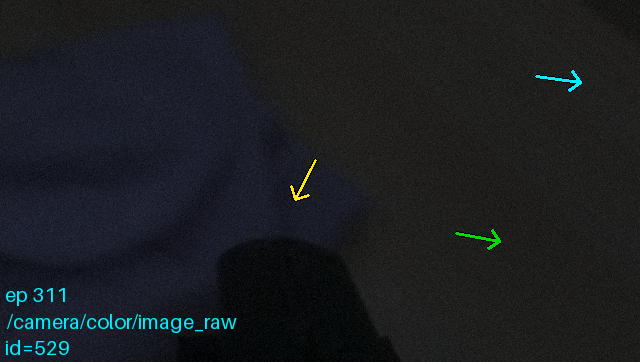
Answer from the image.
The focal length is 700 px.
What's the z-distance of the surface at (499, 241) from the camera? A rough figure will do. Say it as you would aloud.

seven inches

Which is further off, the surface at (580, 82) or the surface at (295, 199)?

the surface at (580, 82)

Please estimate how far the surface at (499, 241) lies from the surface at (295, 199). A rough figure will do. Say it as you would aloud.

two inches

